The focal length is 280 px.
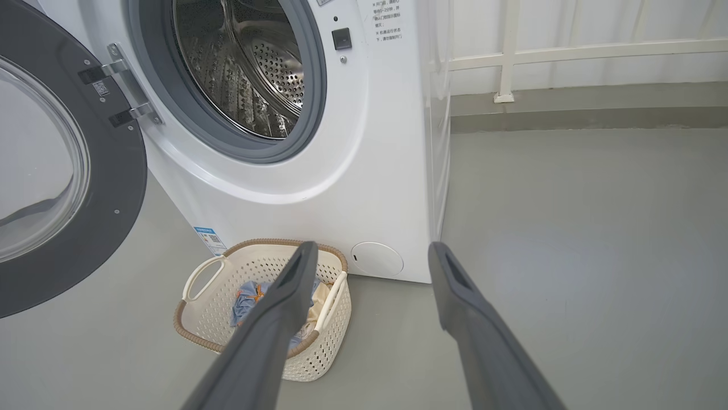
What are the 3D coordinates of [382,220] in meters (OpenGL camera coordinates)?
(0.035, -0.030, -0.471)

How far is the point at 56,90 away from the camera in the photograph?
0.375 meters

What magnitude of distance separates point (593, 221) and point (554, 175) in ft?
0.651

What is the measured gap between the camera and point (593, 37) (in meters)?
0.886

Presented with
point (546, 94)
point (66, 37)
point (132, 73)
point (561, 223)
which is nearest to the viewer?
point (66, 37)

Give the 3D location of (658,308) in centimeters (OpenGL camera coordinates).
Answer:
(49.4, -17.5, -43.7)

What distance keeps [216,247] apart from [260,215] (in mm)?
239

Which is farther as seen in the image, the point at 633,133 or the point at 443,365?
the point at 633,133

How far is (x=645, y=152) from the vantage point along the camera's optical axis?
2.525ft

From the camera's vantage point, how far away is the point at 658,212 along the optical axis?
592mm

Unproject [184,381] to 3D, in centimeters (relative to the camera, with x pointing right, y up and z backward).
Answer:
(-32.8, -33.2, -50.6)

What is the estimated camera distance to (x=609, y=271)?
1.673 feet

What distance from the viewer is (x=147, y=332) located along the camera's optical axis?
614 millimetres

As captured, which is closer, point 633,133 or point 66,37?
point 66,37

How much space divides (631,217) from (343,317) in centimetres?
66.2

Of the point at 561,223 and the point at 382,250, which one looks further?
the point at 561,223

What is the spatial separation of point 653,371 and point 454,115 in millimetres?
889

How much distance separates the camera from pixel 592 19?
0.858 meters

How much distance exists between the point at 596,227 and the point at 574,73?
752 mm

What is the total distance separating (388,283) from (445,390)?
219 millimetres

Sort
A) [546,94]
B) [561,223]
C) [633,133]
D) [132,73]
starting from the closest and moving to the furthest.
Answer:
[132,73], [561,223], [633,133], [546,94]

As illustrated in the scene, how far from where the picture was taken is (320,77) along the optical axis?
366 millimetres

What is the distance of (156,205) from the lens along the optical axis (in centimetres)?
108.1
